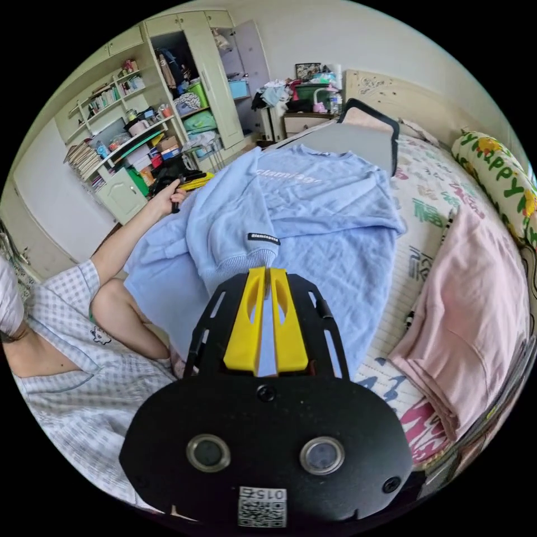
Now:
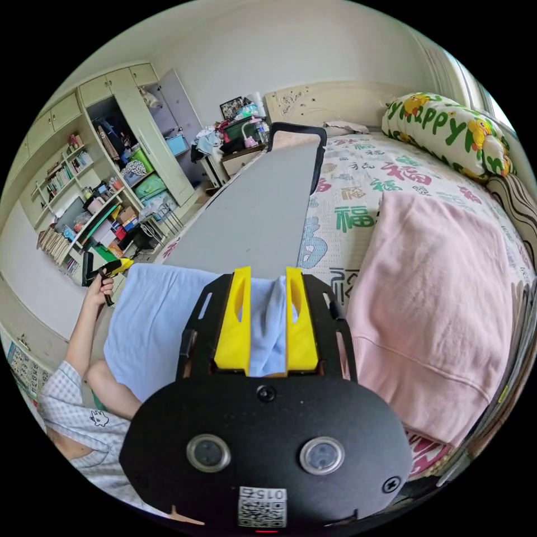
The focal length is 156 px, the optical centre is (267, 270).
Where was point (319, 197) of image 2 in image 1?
[398, 182]
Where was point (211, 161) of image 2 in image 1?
[272, 114]
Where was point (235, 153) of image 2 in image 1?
[301, 113]
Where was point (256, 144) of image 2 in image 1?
[325, 111]
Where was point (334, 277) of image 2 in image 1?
[413, 255]
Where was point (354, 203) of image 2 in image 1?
[428, 202]
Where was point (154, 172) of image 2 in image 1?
[208, 109]
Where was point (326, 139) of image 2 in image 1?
[398, 134]
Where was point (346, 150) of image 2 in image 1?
[418, 152]
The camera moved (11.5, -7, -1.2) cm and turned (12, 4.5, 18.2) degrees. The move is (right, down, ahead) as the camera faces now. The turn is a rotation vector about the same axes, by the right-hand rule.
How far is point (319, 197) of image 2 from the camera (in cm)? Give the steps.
Match in image 1: (398, 182)
Lens distortion: too large to triangulate
Estimated depth ≈ 40.9 cm
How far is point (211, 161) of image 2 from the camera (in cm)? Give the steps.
Match in image 1: (272, 114)
Lens distortion: too large to triangulate
Estimated depth ≈ 154.4 cm
